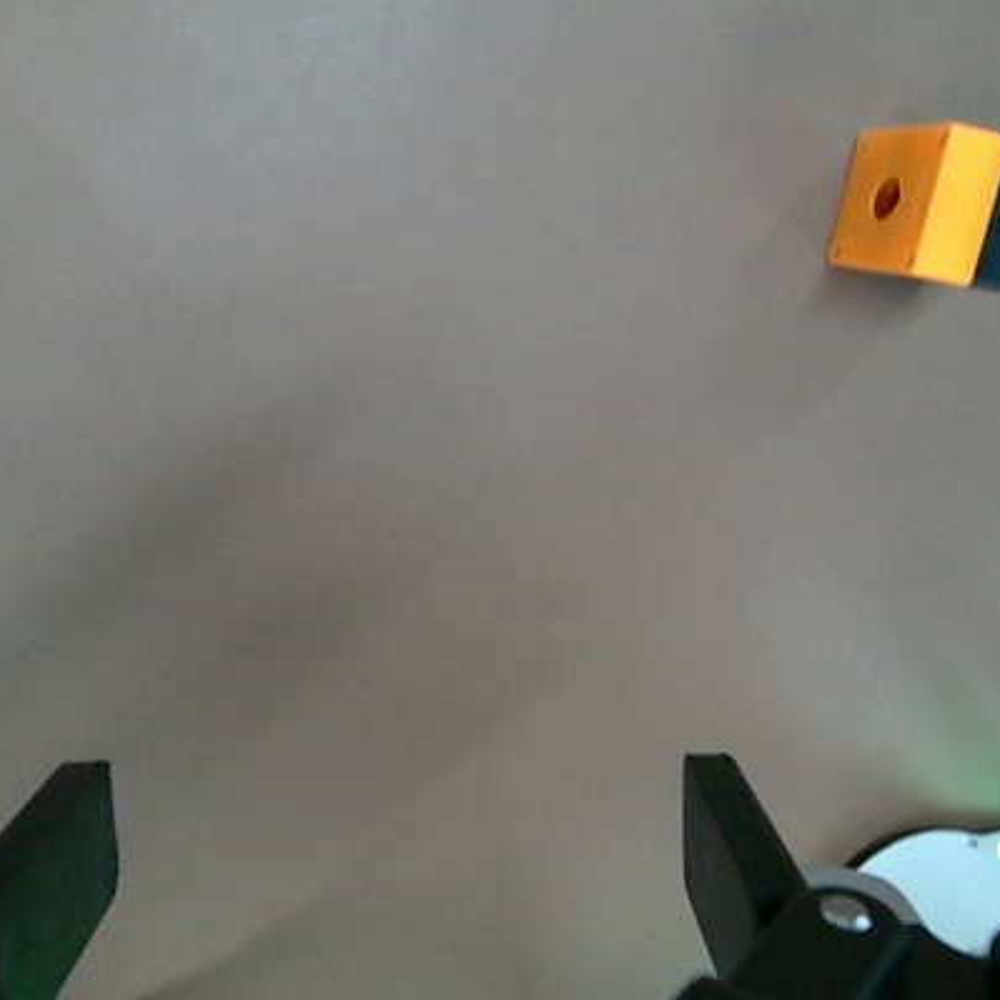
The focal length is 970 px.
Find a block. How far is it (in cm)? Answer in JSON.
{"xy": [948, 199], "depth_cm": 45.4}
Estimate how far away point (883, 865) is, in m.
0.619
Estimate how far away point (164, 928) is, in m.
0.548
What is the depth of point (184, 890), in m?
0.545
